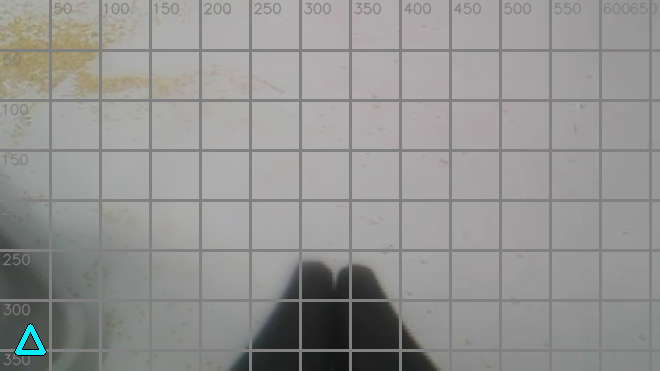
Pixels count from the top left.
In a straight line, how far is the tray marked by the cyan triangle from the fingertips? 24.8cm
